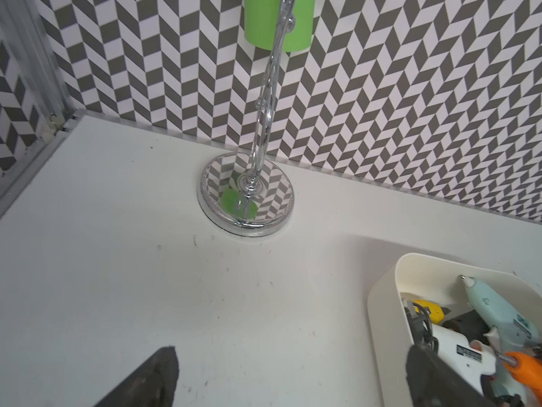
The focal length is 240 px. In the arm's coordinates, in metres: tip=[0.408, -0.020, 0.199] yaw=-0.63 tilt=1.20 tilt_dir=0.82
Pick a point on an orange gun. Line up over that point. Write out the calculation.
Orange gun: pixel (528, 370)
Spot straight below the gripper: (215, 394)
Error right in the image ≈ 0.326 m
Error up in the image ≈ 0.020 m
Image right, in the arm's axes = (cos(yaw), sin(yaw)) = (cos(-0.63), sin(-0.63)) = (0.808, -0.589)
Image up, in the arm's axes = (-sin(yaw), cos(yaw)) = (0.589, 0.808)
Move = error right * image right + error up * image up = 0.326 * (0.808, -0.589) + 0.020 * (0.589, 0.808) = (0.275, -0.176) m
Target = tip + move = (0.408, -0.020) + (0.275, -0.176) = (0.683, -0.196) m
Distance to move = sqrt(0.275^2 + (-0.176)^2) = 0.326 m
Lined up before moving (within 0.02 m)? 0.326 >= 0.02, so no
